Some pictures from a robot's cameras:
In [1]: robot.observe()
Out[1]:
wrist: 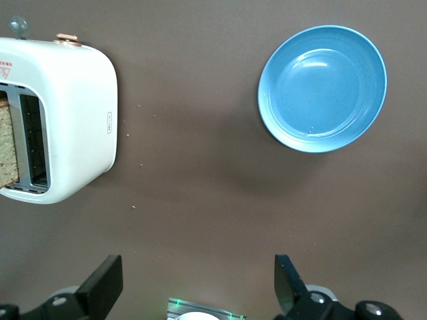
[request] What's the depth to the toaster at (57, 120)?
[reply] Looks like 32.8 centimetres.
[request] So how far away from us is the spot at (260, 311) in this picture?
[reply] Maybe 62.2 centimetres.
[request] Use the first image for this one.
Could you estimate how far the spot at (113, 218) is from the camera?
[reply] Roughly 57.0 centimetres from the viewpoint.
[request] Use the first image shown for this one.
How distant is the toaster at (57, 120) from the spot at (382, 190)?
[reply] That's roughly 55.1 centimetres.
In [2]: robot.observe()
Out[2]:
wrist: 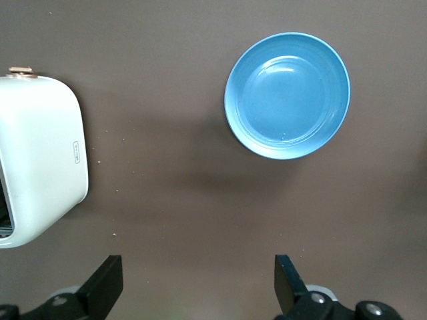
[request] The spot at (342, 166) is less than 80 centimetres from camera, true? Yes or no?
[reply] Yes.
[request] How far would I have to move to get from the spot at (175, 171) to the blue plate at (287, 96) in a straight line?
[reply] Straight line: 23.9 centimetres.
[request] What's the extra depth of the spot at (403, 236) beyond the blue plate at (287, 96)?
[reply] 8.7 centimetres more distance.
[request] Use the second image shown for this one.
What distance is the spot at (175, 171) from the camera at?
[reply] Its depth is about 48.3 centimetres.
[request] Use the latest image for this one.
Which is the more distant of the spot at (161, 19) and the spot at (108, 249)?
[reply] The farther one is the spot at (108, 249).
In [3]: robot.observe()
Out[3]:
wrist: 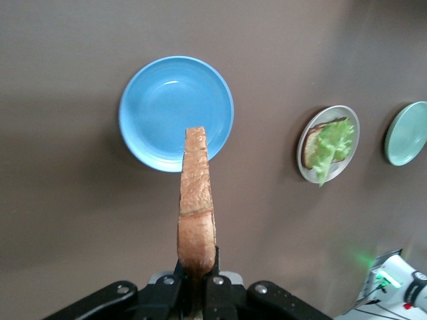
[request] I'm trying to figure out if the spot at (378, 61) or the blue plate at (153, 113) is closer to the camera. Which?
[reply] I'd say the blue plate at (153, 113).
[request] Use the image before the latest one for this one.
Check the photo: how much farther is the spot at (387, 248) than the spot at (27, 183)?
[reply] About 19.7 centimetres further away.
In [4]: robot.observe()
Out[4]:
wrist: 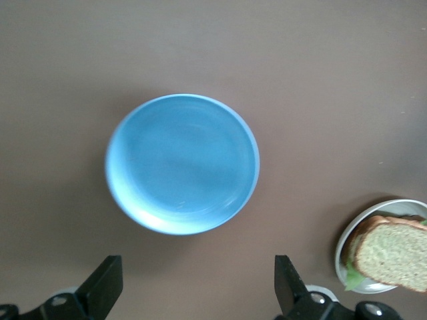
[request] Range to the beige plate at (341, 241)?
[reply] About 44.1 centimetres from the camera.
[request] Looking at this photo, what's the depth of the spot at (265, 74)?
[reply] Roughly 34.5 centimetres from the viewpoint.
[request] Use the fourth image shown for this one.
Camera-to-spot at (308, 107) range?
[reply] Maybe 36.9 centimetres.
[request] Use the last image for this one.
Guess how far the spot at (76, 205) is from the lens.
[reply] About 36.6 centimetres from the camera.
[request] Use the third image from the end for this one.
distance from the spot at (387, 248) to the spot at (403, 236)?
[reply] ~3.7 centimetres
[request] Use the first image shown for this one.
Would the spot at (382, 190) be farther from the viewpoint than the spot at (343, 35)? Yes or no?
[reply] Yes.
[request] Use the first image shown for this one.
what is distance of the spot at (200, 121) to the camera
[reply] Close to 47.4 centimetres.
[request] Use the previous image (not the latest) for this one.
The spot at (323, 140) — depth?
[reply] About 59.6 centimetres.
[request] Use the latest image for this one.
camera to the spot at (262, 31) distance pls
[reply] 32.6 centimetres, roughly.
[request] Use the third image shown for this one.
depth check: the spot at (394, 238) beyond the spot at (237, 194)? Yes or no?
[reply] Yes.
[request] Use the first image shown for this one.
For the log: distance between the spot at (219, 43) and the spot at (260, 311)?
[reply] 59.9 centimetres
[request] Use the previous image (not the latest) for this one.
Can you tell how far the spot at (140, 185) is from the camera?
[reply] It's 47.9 centimetres away.
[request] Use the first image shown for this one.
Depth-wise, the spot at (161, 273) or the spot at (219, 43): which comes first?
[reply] The spot at (219, 43) is nearer.
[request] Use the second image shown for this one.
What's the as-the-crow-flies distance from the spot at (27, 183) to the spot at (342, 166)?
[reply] Estimated: 49.5 centimetres.
